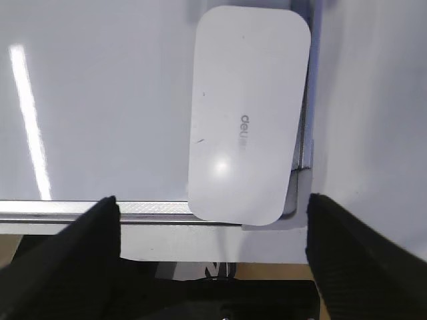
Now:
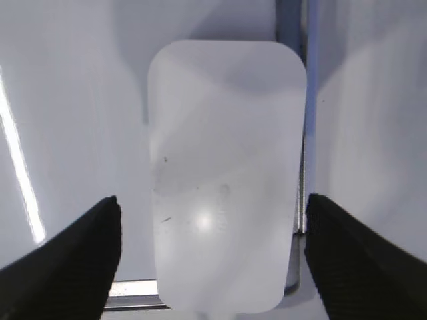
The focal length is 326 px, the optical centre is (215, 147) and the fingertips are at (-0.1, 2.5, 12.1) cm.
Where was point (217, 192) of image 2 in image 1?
[239, 121]
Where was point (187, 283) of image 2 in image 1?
[212, 195]
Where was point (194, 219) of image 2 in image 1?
[221, 141]
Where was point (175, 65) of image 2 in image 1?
[216, 24]
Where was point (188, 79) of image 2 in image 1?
[224, 36]
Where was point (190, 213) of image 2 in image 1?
[218, 137]
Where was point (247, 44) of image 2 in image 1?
[269, 12]
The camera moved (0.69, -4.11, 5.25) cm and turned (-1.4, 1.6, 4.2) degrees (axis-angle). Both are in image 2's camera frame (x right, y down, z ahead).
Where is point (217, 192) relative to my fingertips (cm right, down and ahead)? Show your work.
In image 1: (239, 121)
Lens distortion: small
Without the rotation = (239, 121) rotated by (1.4, -1.6, -4.2) degrees = (228, 112)
Disparity in y = 112 - 192 = -80 px
Pixels from centre = 112 - 147 = -35 px
Depth = (focal length * move down - pixels from centre * move ahead) / disparity = (326 * (-4.11) - (-35) * 5.25) / (-80) = (-1339.86 - (-183.75)) / (-80) = -1156.11 / (-80) = 14.5 cm
Right of the camera = (x - centre x) * depth / focal length = (217 - 215) * 14.5 / 326 = 0.1 cm
Down from the camera = (y - centre y) * depth / focal length = (192 - 147) * 14.5 / 326 = 2.0 cm
From the fingertips = (right, down, depth) - fingertips = (0.1, 2.0, 14.5) - (-0.1, 2.5, 12.1) = (0.2, -0.5, 2.4) cm
Would the fingertips close on that exact spot? no
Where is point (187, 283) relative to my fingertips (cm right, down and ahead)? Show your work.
In image 1: (212, 195)
Lens distortion: small
Without the rotation = (212, 195) rotated by (1.4, -1.6, -4.2) degrees = (206, 187)
Disparity in y = 187 - 283 = -96 px
Pixels from centre = 187 - 147 = 40 px
Depth = (focal length * move down - pixels from centre * move ahead) / disparity = (326 * (-4.11) - 40 * 5.25) / (-96) = (-1339.86 - 210) / (-96) = -1549.86 / (-96) = 16.1 cm
Right of the camera = (x - centre x) * depth / focal length = (187 - 215) * 16.1 / 326 = -1.4 cm
Down from the camera = (y - centre y) * depth / focal length = (283 - 147) * 16.1 / 326 = 6.7 cm
From the fingertips = (right, down, depth) - fingertips = (-1.4, 6.7, 16.1) - (-0.1, 2.5, 12.1) = (-1.3, 4.2, 4.0) cm
Would the fingertips close on that exact spot? no
